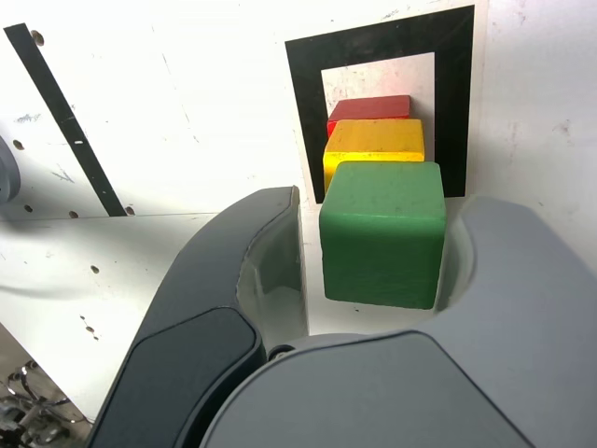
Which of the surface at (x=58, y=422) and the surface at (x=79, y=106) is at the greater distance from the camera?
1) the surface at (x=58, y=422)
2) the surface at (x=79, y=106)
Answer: 1
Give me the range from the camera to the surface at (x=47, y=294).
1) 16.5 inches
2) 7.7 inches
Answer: 1
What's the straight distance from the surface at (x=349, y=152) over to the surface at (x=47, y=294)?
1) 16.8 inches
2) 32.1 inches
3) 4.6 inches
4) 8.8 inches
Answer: 1
